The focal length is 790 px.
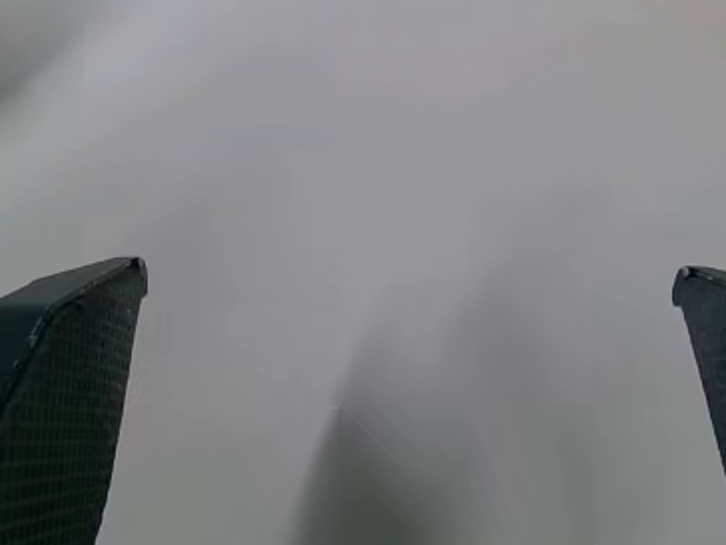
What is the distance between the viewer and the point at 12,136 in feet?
0.671

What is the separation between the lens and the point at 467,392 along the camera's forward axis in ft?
0.468

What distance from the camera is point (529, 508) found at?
0.128 metres

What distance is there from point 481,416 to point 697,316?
4.9 centimetres

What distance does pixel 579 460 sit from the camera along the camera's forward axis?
0.433 feet

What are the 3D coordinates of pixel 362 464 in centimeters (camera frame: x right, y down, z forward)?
(0.0, 3.2, 13.5)

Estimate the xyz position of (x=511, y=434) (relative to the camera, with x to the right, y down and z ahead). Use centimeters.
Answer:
(2.5, 2.7, 13.7)

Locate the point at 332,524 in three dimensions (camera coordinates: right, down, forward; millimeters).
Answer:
(-5, 41, 129)

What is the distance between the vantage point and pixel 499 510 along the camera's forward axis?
12.8 centimetres

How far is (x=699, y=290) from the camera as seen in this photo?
0.329ft

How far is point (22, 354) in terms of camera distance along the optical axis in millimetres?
68

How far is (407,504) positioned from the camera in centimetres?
13.0

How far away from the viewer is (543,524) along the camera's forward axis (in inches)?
4.96
